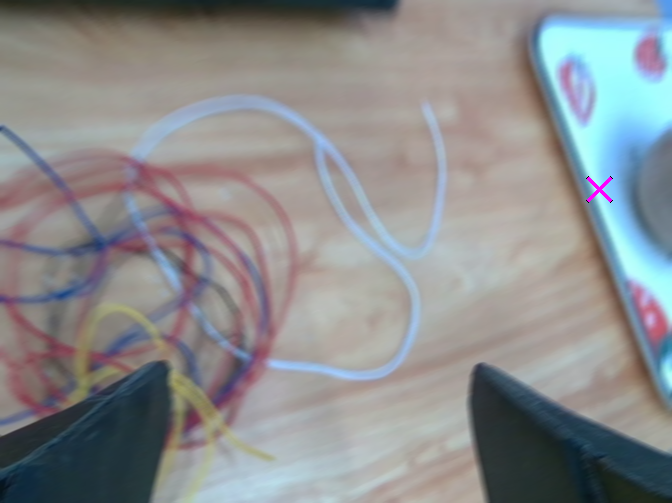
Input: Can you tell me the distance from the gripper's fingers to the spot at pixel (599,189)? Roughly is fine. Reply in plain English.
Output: Right now, the spot at pixel (599,189) is 401 millimeters from the gripper tips.
